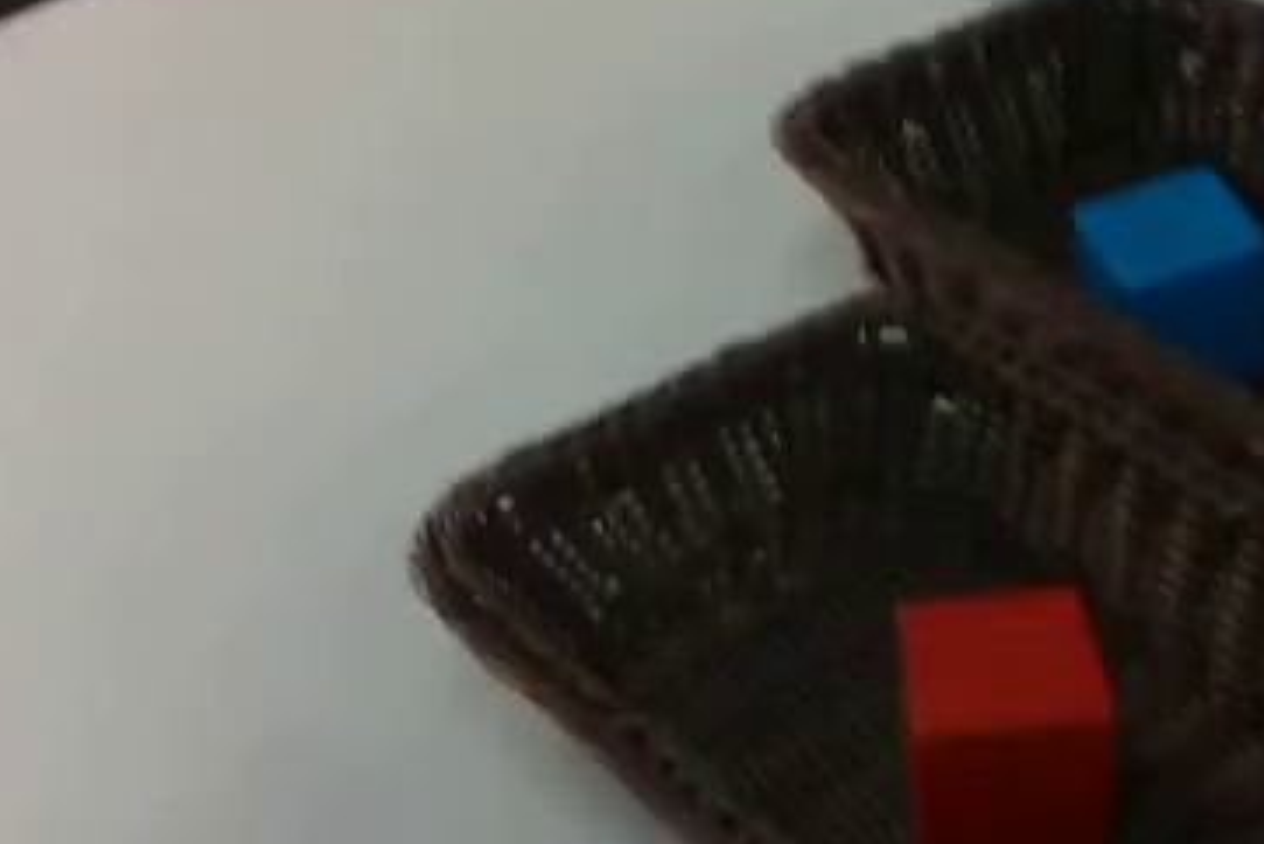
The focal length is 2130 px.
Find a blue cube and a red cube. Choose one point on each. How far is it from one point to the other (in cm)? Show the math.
Blue cube: pixel (1171, 250), depth ≈ 66.4 cm
Red cube: pixel (1010, 705), depth ≈ 51.8 cm
Gap across the image ≈ 15.4 cm
Depth gap = 66.4 − 51.8 = 14.6 cm
Straight-line distance = √(gap across the image² + depth gap²) = √(15.4² + 14.6²) = 21.2 cm
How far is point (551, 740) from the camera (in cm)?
60.6
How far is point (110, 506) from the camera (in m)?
0.69
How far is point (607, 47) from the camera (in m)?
0.93
